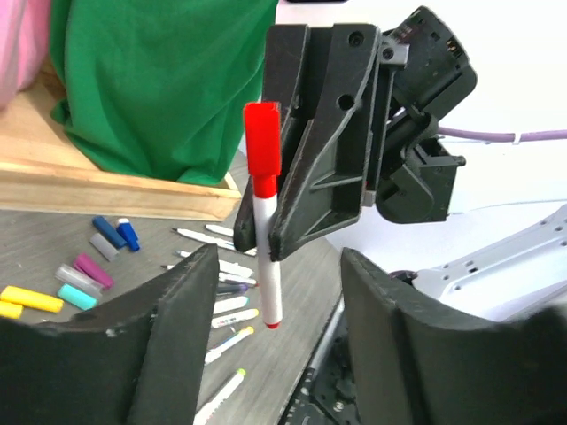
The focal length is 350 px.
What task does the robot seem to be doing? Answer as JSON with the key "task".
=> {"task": "picking up or handling a marker, possibly to sort markers or match them with caps"}
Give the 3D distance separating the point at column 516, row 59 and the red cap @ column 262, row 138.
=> roughly 61.1 cm
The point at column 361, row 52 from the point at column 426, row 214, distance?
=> roughly 16.3 cm
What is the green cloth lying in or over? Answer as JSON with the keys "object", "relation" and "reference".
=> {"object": "green cloth", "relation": "in and draped over the edge of", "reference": "wooden tray"}
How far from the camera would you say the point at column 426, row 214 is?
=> roughly 28.2 cm
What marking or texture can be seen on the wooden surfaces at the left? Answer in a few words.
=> light wood grain
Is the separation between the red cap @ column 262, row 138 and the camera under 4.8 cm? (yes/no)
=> no
